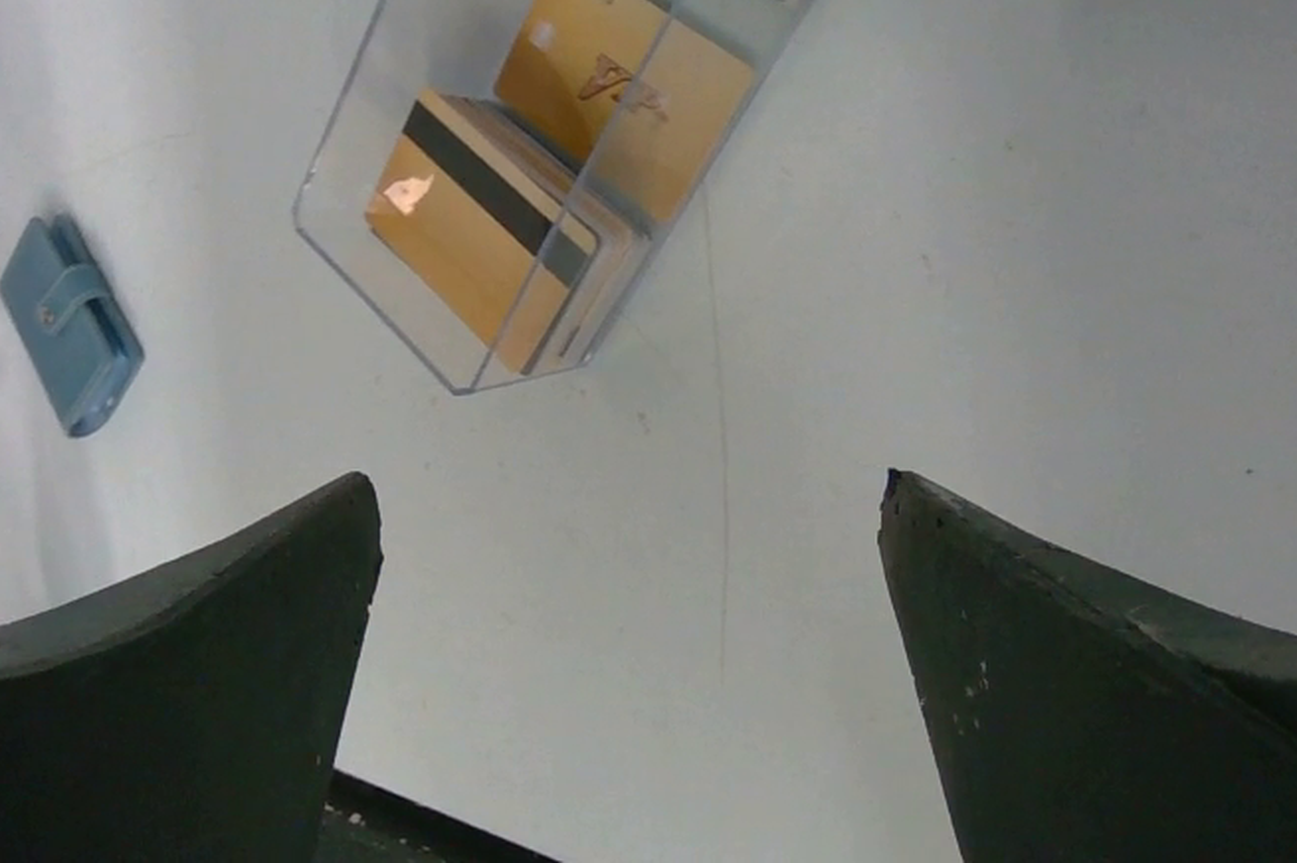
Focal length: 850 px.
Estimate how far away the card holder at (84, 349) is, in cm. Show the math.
Real span ≈ 11.5 cm
Opposite edges: (23, 230), (114, 411)
Span in the image = √((114 - 23)² + (411 - 230)²) = 203 px
Distance from the camera = focal length × real span / span in the image = 850 × 11.5 / 203 = 48.2 cm
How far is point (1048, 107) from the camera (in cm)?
21.4
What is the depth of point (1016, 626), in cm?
9.7
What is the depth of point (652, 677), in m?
0.305
